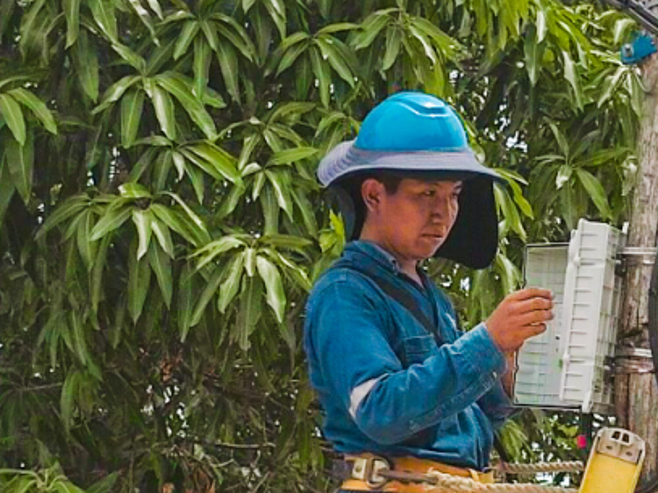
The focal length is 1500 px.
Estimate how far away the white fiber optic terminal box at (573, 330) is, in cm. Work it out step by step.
Endpoints: (582, 219), (566, 410)
Real size ≈ 32.8 cm
Size in the image = √((582 - 566)² + (410 - 219)²) = 192 px
Depth = focal length × real size / size in the image = 1500 × 32.8 / 192 = 256.2 cm
